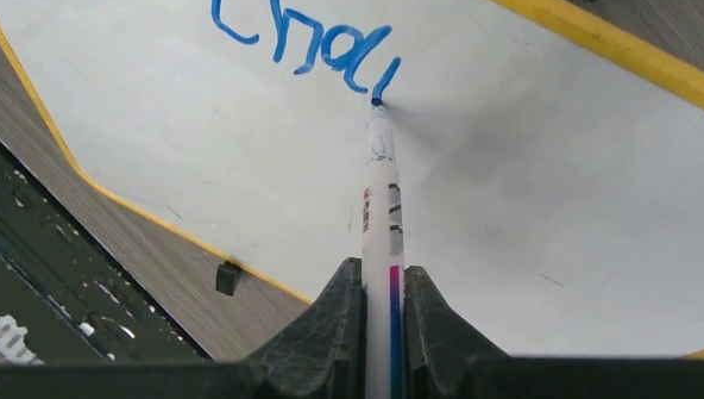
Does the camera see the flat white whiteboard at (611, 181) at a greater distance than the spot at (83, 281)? no
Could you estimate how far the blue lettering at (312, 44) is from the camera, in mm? 165 mm.
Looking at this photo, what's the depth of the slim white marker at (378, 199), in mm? The slim white marker at (378, 199) sits about 135 mm away.
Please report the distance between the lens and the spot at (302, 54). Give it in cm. It's roughly 17.0 cm from the lens.
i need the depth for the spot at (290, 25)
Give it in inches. It's about 6.4 in away.
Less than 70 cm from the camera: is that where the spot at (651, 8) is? yes
